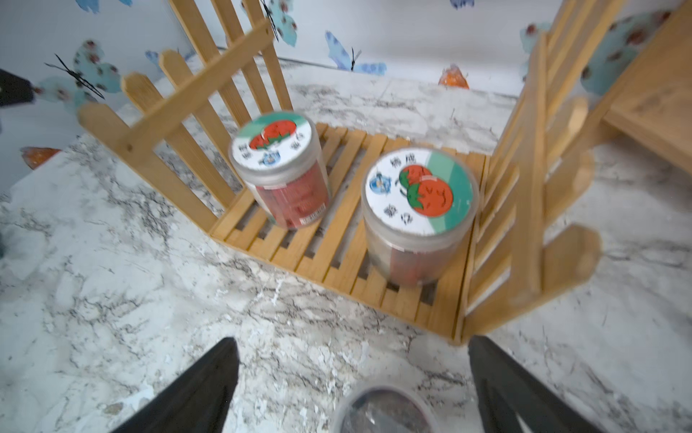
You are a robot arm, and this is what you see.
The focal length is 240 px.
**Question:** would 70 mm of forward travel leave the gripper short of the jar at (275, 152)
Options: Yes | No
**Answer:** Yes

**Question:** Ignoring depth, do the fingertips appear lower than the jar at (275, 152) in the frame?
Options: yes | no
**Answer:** yes

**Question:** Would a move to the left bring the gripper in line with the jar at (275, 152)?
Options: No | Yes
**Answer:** Yes

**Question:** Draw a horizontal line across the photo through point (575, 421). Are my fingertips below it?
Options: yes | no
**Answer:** no

